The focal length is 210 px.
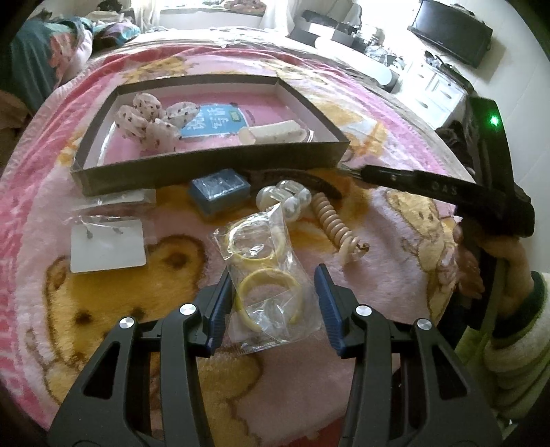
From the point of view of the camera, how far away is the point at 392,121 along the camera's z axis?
0.47m

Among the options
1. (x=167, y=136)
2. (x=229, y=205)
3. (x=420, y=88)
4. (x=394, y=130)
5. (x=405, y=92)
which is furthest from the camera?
(x=405, y=92)

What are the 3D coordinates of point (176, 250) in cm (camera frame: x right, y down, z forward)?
(-7.3, 2.3, 14.5)

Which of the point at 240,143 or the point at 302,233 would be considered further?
the point at 240,143

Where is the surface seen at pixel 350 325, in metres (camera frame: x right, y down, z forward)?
(0.028, 0.040, 0.069)

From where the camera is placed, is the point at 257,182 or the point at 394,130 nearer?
the point at 257,182

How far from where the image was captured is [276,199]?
0.536ft

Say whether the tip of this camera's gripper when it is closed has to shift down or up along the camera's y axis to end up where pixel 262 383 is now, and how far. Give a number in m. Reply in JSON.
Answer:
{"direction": "down", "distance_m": 0.075}

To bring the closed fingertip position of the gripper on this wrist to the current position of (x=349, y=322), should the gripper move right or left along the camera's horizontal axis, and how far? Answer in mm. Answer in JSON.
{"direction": "right", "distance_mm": 29}

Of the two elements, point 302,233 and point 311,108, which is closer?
point 302,233

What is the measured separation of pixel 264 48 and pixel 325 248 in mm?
851

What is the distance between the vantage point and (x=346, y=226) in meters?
0.20

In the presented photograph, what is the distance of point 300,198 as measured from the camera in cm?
17.4

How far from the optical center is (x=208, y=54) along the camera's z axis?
48.7 cm

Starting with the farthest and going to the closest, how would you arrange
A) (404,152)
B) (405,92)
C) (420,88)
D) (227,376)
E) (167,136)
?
(405,92) → (420,88) → (404,152) → (167,136) → (227,376)

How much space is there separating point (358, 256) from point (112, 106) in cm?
37.9

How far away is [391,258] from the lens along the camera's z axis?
0.19 metres

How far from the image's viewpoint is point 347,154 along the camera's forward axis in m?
0.29

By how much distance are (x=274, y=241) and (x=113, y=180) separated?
150mm

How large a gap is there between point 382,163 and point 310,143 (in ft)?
0.57

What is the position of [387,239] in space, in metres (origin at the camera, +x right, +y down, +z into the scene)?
(0.122, 0.022, 0.205)

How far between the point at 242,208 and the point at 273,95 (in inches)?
11.20

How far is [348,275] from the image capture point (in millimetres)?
167

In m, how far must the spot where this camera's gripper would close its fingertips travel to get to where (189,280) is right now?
0.06

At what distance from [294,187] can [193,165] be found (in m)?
0.09

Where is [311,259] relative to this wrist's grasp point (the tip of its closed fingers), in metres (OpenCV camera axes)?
(0.030, -0.002, 0.035)

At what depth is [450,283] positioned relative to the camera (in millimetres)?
214
